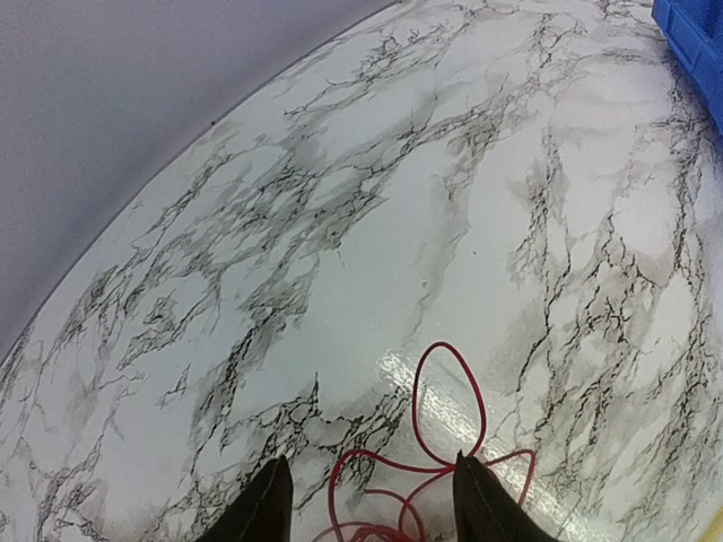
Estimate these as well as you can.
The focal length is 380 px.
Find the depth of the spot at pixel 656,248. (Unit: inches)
About 7.1 inches.

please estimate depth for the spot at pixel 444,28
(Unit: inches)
About 13.1 inches.

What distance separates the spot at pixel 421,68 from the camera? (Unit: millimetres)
About 305 millimetres.

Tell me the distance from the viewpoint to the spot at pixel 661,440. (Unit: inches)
About 5.4 inches.

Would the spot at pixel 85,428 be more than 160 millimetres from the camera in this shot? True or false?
True.

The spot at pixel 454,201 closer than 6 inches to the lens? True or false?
False.

